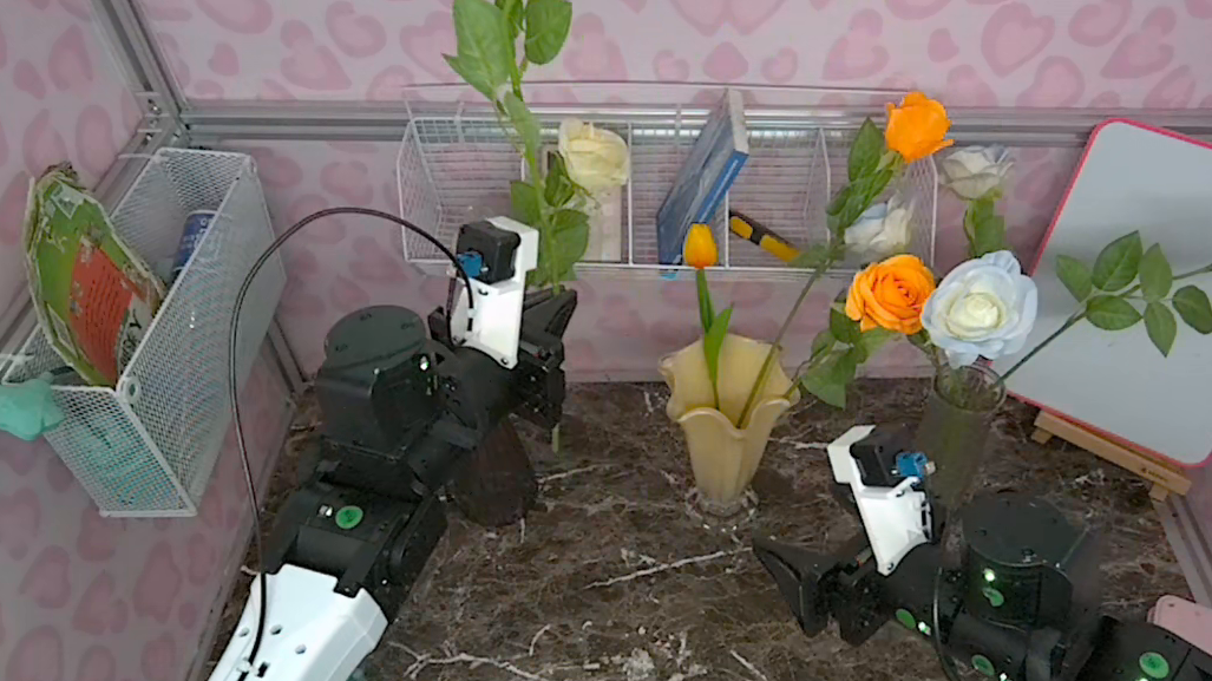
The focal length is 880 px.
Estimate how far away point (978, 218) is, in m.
0.901
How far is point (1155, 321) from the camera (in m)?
0.822
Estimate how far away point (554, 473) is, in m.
1.134
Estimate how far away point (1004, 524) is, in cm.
49.5
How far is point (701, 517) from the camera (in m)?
1.071
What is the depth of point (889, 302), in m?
0.735
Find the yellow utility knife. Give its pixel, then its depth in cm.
(748, 227), 99.7 cm
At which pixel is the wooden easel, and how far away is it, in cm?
(1163, 479), 107.3 cm
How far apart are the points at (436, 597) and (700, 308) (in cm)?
44.6
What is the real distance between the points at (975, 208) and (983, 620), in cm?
54.2
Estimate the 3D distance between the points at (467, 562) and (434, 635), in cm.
9.7
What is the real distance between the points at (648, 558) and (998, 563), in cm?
61.1
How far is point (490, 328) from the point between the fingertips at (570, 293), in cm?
10.6
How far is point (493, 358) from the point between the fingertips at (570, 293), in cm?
10.8
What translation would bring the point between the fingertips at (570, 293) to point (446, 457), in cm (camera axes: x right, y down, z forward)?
-6.6, 12.4, -11.3
